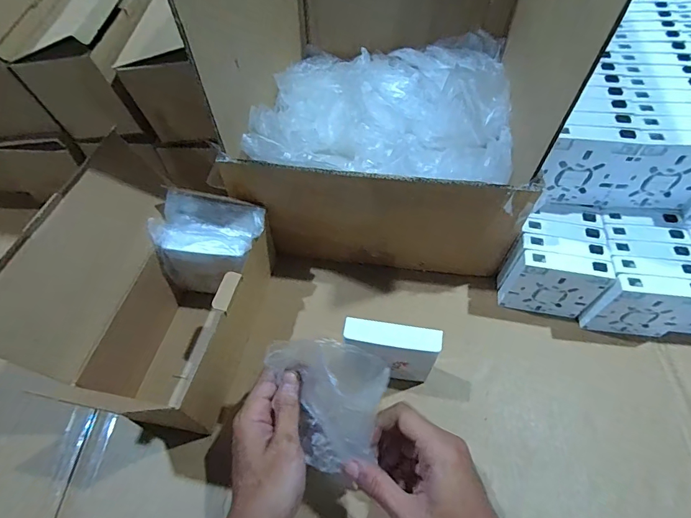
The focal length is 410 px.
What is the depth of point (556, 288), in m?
0.423
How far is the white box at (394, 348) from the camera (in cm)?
39.3
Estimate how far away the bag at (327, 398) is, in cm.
33.2
